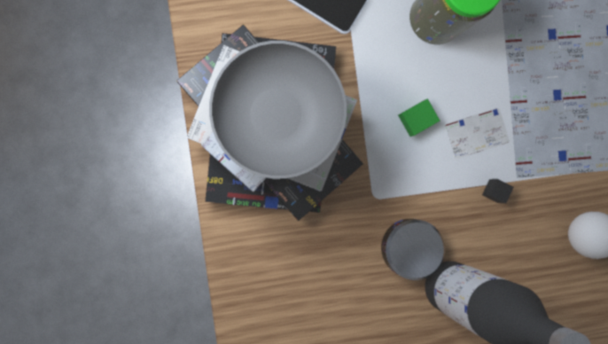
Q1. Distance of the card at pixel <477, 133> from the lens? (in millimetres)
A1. Approx. 817 mm.

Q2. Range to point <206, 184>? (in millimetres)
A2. Approx. 737 mm.

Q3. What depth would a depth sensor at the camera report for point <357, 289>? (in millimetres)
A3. Approx. 793 mm.

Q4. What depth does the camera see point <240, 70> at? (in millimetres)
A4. Approx. 609 mm.

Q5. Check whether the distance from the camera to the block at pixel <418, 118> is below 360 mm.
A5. Nope.

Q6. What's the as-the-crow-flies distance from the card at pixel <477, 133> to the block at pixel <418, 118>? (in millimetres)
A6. Approx. 99 mm.

